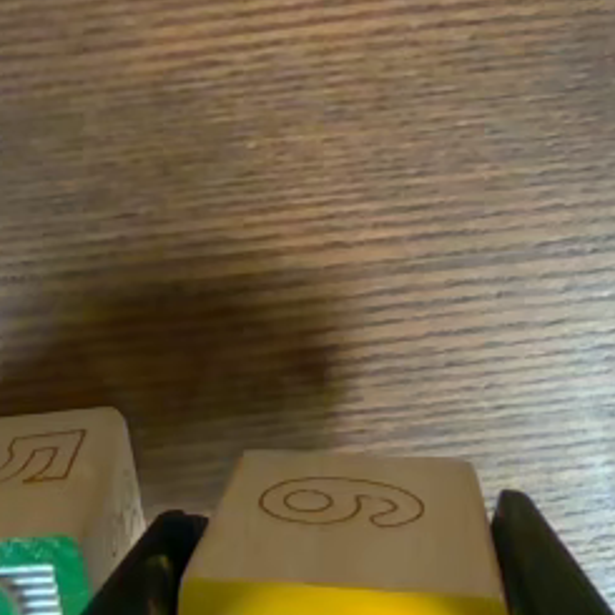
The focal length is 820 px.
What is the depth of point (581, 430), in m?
0.125
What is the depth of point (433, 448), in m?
0.124
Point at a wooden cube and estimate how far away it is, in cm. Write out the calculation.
Location: (342, 608)
Edges: (184, 584), (500, 584)
Size in the image = 500 − 184 = 316 px
Real size ≈ 2.9 cm
Distance = focal length × real size ÷ size in the image = 820 × 2.9 ÷ 316 = 7.5 cm
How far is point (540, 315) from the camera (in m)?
0.120
